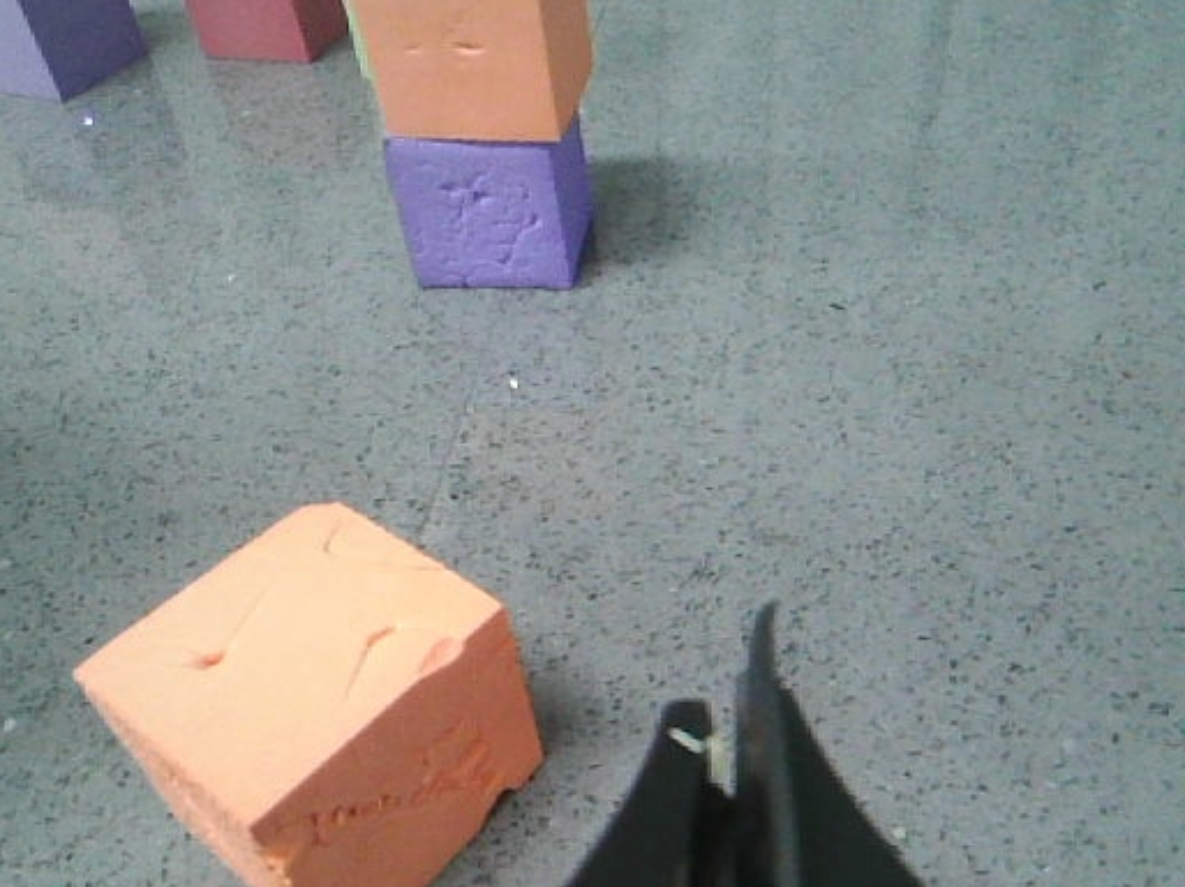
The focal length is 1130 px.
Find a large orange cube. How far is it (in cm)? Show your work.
Position in the image: (474, 31)
Opposite edges: (361, 43), (590, 43)
Apparent size = 590 − 361 = 229 px
Actual size ≈ 7.6 cm
Depth = focal length × actual size ÷ apparent size = 1130 × 7.6 ÷ 229 = 37.5 cm
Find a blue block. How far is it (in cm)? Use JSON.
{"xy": [58, 26], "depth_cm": 55.1}
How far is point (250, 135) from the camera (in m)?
0.528
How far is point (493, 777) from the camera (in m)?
0.259
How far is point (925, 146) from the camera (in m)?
0.493
